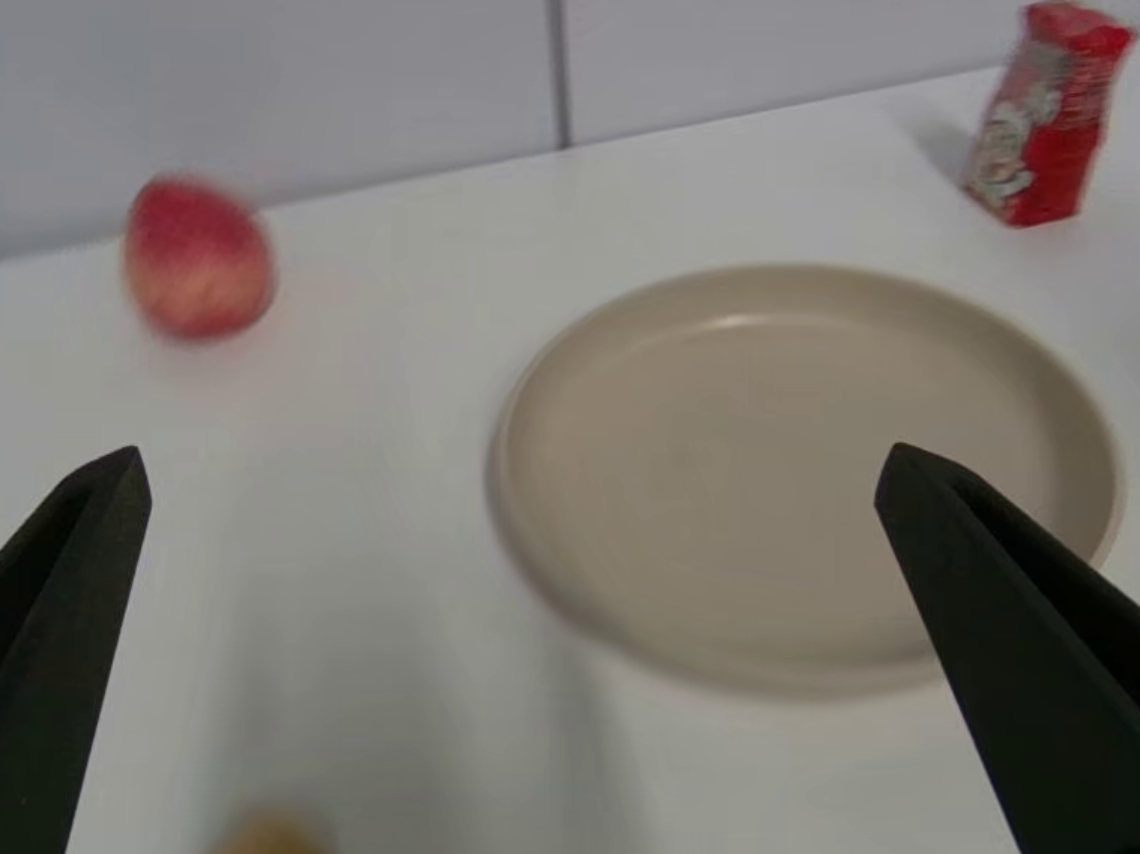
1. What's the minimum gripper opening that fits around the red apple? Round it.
7 centimeters
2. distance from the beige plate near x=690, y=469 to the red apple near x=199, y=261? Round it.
25 centimeters
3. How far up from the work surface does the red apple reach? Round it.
7 centimeters
